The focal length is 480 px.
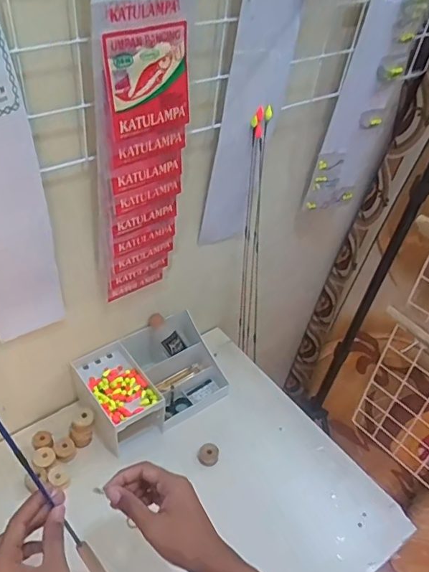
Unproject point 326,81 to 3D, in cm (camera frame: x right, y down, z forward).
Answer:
(16.3, -29.6, 76.4)

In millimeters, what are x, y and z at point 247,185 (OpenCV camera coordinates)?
(46, -143, 733)

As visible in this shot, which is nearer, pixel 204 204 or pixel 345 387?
pixel 204 204

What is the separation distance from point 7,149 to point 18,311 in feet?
0.73

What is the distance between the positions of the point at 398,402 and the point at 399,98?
1.884 ft

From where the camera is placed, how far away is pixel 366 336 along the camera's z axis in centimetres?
112.7

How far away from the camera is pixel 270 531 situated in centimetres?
72.3

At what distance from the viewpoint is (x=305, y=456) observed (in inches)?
30.60

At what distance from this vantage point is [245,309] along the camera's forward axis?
0.88m

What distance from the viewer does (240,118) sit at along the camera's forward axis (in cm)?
66.0

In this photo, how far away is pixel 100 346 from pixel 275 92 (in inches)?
18.17

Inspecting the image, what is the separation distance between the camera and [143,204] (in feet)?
2.01

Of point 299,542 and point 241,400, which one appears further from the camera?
point 241,400

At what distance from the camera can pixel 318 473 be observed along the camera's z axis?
2.499ft

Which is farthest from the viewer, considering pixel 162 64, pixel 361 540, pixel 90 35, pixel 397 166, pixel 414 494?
pixel 414 494

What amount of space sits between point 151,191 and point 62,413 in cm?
41.4

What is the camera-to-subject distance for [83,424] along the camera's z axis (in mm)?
708

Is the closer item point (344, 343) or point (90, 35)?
point (90, 35)

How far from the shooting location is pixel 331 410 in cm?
131.4

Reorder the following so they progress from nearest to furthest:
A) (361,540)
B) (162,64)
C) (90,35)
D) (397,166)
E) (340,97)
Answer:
(90,35) → (162,64) → (361,540) → (340,97) → (397,166)

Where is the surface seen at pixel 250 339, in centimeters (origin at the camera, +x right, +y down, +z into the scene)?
(6.5, 10.4, 90.4)

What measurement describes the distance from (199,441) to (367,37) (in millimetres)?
645

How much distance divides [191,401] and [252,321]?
18.6 centimetres
